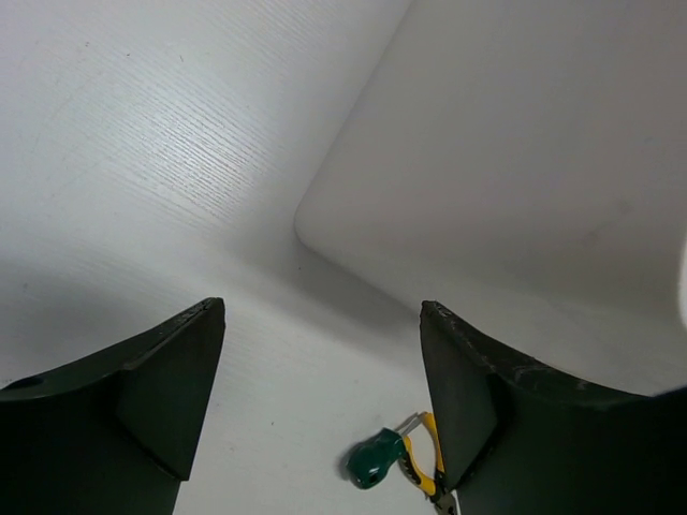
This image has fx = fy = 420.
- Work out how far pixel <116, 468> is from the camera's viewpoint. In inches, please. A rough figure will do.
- Close to 3 in.
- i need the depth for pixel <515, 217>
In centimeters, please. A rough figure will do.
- Around 16 cm.
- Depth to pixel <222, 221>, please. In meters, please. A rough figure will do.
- Roughly 0.33 m from the viewpoint.
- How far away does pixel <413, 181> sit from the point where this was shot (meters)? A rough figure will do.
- About 0.23 m from the camera.
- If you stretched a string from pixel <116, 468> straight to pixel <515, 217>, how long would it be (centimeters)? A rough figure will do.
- Best guess: 15 cm.
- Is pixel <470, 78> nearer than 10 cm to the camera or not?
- no
